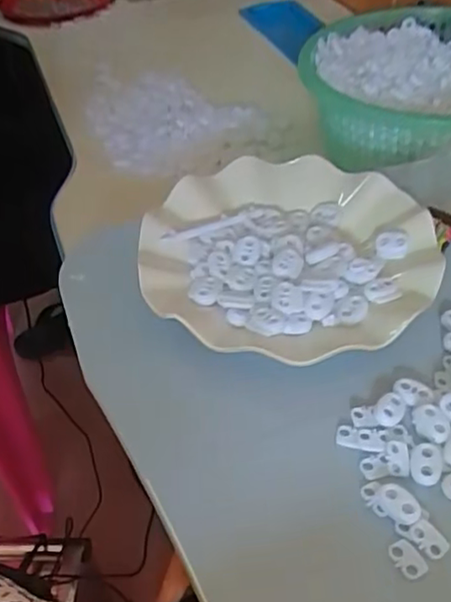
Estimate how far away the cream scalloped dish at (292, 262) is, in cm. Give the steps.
Edge pixels: (137, 260), (444, 260)
Actual span ≈ 19.2 cm
Span in the image = 444 − 137 = 307 px
Focal length ≈ 640 px
Distance from the camera = focal length × actual span ÷ span in the image = 640 × 19.2 ÷ 307 = 40.0 cm
